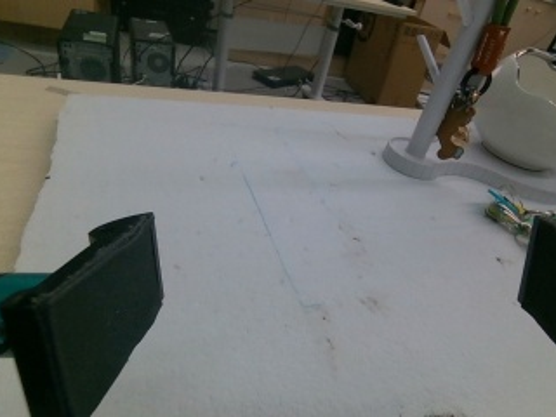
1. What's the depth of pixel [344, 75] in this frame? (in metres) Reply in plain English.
Somewhere near 2.68 m.
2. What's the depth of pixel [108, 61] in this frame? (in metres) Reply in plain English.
Somewhere near 1.32 m.
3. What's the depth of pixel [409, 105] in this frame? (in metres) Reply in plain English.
Somewhere near 2.35 m.
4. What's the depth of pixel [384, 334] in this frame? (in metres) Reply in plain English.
Somewhere near 0.20 m.
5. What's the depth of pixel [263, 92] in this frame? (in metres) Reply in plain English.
Somewhere near 2.20 m.
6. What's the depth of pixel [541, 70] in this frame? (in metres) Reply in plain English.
Somewhere near 0.40 m.
